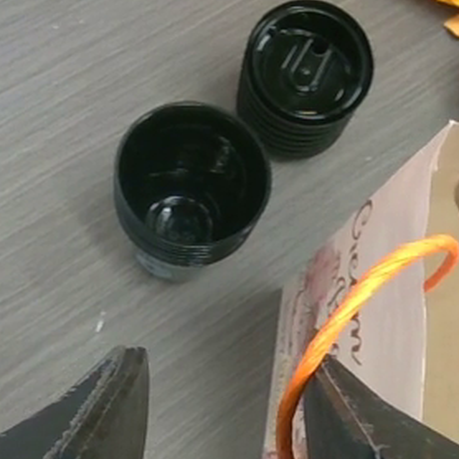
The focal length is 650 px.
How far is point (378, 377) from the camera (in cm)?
22.2
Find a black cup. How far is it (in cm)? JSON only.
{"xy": [194, 175], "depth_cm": 42.7}
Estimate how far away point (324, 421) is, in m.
0.111
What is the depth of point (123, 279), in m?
0.471
